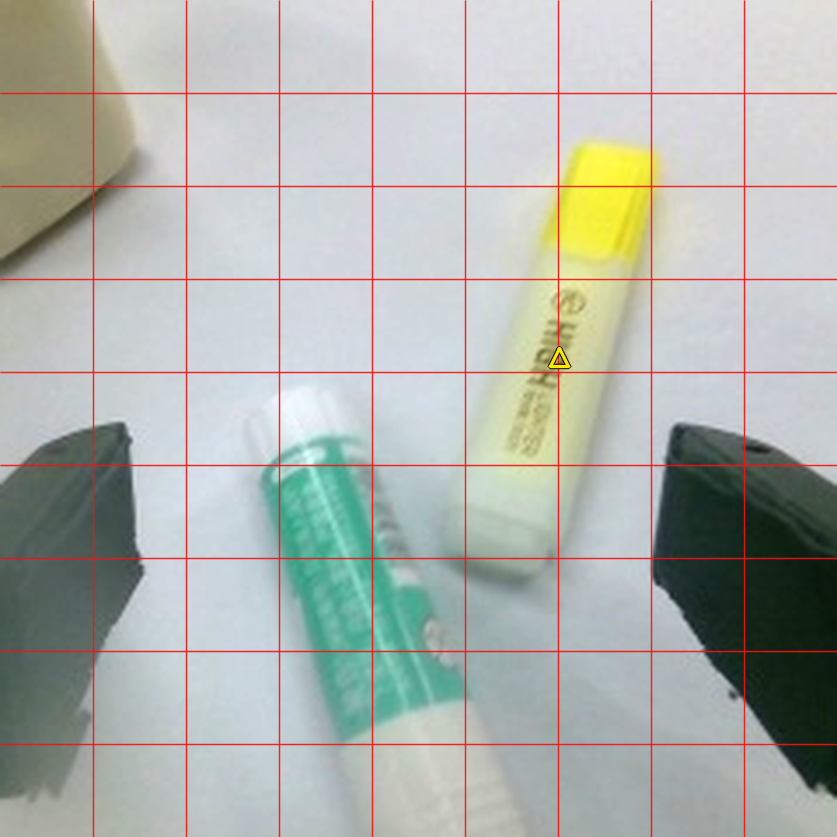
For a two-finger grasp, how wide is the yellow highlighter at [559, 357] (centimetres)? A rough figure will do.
Maybe 2 cm.
